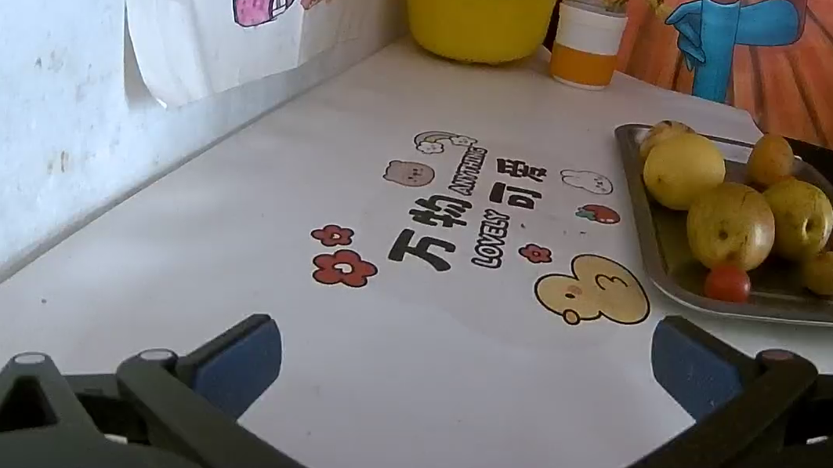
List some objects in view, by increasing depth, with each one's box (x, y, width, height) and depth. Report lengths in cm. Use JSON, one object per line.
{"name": "red tomato", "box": [704, 265, 47, 38], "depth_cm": 28.1}
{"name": "colorful children's drawing", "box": [534, 254, 116, 71], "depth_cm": 29.3}
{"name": "yellow pear", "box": [686, 183, 90, 89], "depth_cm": 30.2}
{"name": "yellow pear", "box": [643, 132, 83, 79], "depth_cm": 37.9}
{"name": "colorful children's drawing", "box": [383, 161, 52, 27], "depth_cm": 38.5}

